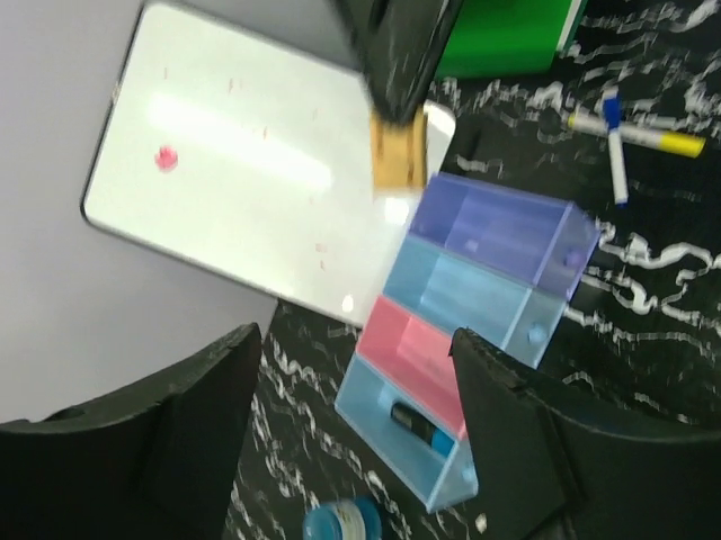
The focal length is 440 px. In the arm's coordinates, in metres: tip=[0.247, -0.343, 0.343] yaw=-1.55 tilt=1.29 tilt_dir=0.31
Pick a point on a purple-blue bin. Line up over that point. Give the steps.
Purple-blue bin: at (536, 239)
Spot straight below the gripper: (631, 380)
Gap right in the image ≈ -0.063 m
Gap up in the image ≈ 0.144 m
Image right, in the arm's axes = (cos(yaw), sin(yaw)) = (cos(-1.55), sin(-1.55)) = (0.021, -1.000)
Image up, in the arm's axes = (-sin(yaw), cos(yaw)) = (1.000, 0.021)
Move = gap right * image right + gap up * image up = -0.063 * (0.021, -1.000) + 0.144 * (1.000, 0.021) = (0.143, 0.066) m
New position = tip + move = (0.247, -0.343) + (0.143, 0.066) = (0.390, -0.277) m
Length of the move = sqrt(0.143^2 + 0.066^2) = 0.157 m
Lined up before the move (within 0.02 m)? 0.157 >= 0.02, so no
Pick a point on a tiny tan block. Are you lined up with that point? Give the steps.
Tiny tan block: at (397, 146)
Spot straight below the gripper: (631, 380)
Gap right in the image ≈ 0.010 m, ignoring height (the point only appears left of the landing spot because of the viewpoint)
Gap up in the image ≈ 0.074 m
Image right, in the arm's axes = (cos(yaw), sin(yaw)) = (cos(-1.55), sin(-1.55)) = (0.021, -1.000)
Image up, in the arm's axes = (-sin(yaw), cos(yaw)) = (1.000, 0.021)
Move = gap right * image right + gap up * image up = 0.010 * (0.021, -1.000) + 0.074 * (1.000, 0.021) = (0.074, -0.008) m
New position = tip + move = (0.247, -0.343) + (0.074, -0.008) = (0.321, -0.351) m
Length of the move = sqrt(0.074^2 + (-0.008)^2) = 0.074 m
Lined up (within 0.02 m)? 0.074 >= 0.02, so no
